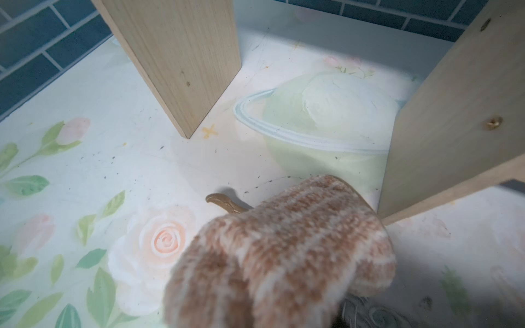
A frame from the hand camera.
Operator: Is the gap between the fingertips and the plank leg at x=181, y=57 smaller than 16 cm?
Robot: No.
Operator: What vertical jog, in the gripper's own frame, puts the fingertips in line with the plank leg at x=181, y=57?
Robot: Up 9.8 cm.
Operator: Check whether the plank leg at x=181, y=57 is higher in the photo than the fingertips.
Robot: Yes.
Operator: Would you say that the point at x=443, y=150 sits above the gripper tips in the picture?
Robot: Yes.
